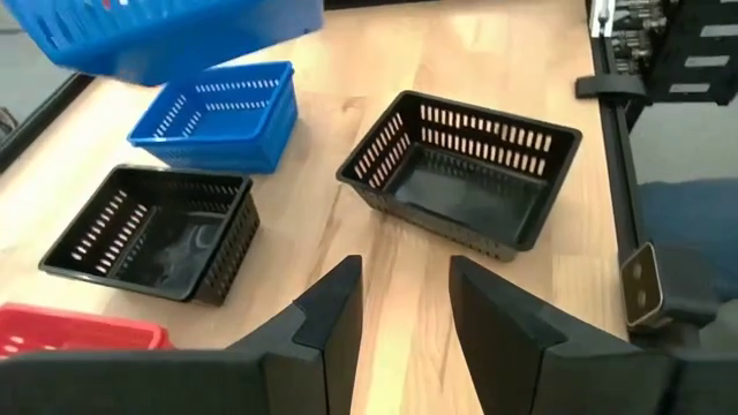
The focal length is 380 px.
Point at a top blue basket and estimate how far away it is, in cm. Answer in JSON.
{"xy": [144, 42], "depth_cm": 17.4}
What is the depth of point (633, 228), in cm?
28.1
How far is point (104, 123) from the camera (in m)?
0.504
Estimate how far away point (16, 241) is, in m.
0.408
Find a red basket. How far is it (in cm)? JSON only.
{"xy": [37, 329], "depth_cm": 27.5}
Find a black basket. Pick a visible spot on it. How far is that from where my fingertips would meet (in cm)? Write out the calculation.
Where the fingertips would meet: pixel (406, 276), depth ≈ 11.0 cm
Black basket: pixel (457, 166), depth ≈ 34.3 cm
Forward = object depth - fingertip depth = 34.3 - 11.0 = 23.3 cm
Right of the fingertips ≈ 6.8 cm
Down from the fingertips ≈ -6.0 cm
Distance = sqrt(forward^2 + right^2 + down^2) = sqrt(23.3^2 + 6.8^2 + (-6.0)^2) = 25.0 cm
